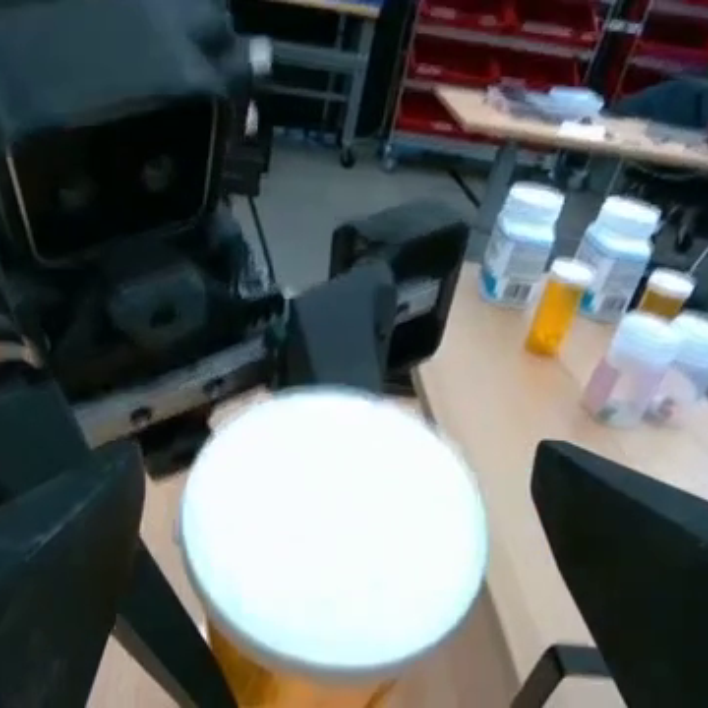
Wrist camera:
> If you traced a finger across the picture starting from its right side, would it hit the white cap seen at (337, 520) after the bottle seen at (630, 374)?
Yes
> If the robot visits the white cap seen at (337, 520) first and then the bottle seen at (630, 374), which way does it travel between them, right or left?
Right
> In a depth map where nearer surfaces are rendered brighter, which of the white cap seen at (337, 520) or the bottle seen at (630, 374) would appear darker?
The bottle
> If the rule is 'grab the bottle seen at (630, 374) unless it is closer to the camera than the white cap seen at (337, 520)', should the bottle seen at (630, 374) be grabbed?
Yes
